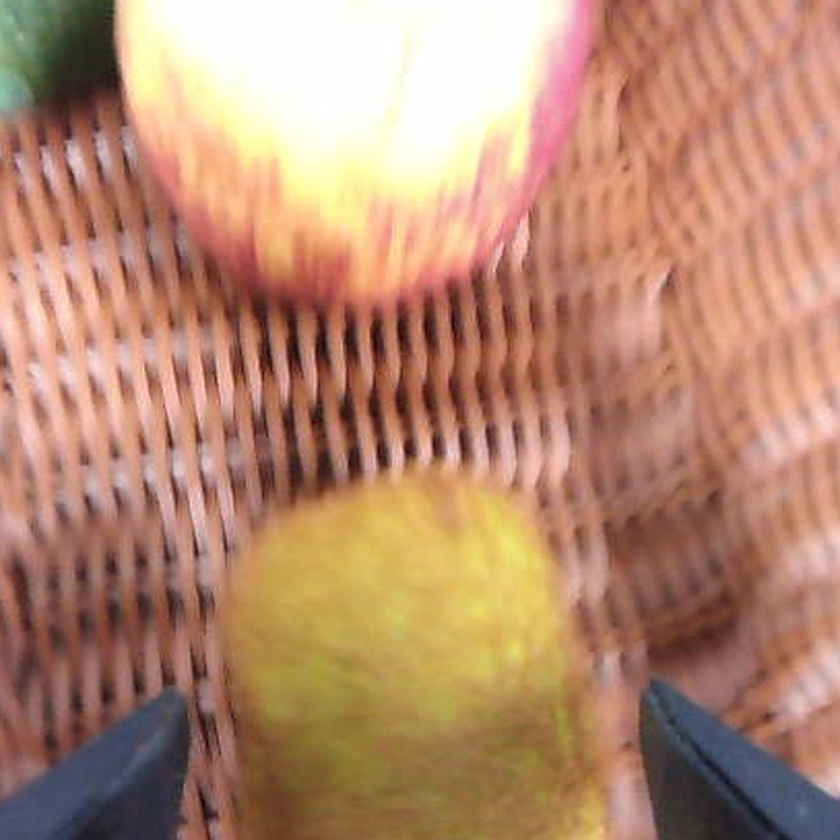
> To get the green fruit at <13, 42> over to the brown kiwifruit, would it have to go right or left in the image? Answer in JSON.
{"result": "right"}
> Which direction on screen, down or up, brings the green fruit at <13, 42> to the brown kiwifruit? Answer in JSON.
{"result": "down"}
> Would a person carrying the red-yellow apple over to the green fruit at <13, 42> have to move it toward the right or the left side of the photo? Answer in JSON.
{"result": "left"}
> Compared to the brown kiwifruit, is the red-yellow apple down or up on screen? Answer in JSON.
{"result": "up"}
